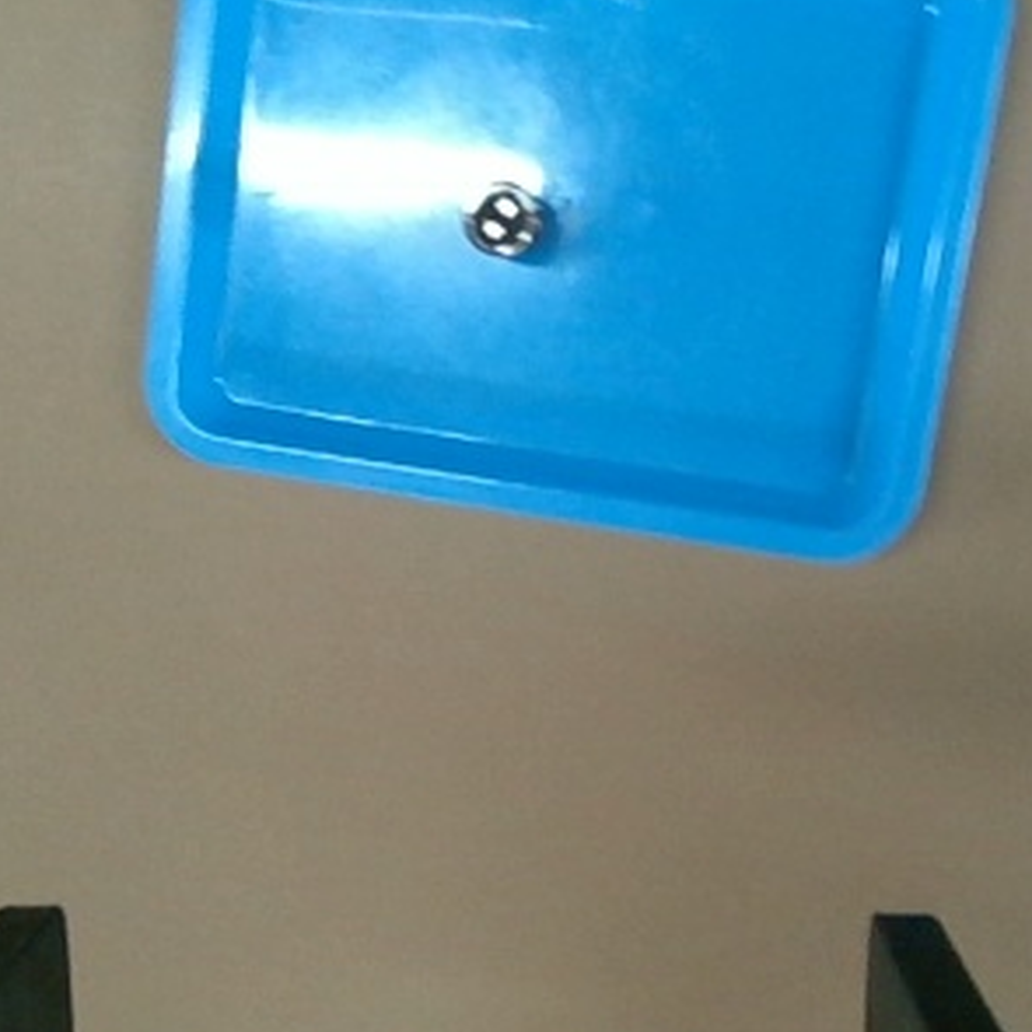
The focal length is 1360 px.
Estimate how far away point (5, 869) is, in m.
0.653
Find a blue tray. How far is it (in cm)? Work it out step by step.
Location: (568, 190)
Edge pixels: (170, 143), (968, 244)
Size in pixels = √((968 − 170)² + (244 − 143)²) = 804 px
Actual size ≈ 33.5 cm
Depth = focal length × actual size ÷ size in pixels = 1360 × 33.5 ÷ 804 = 56.7 cm
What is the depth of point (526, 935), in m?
0.638
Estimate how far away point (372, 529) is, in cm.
61.4
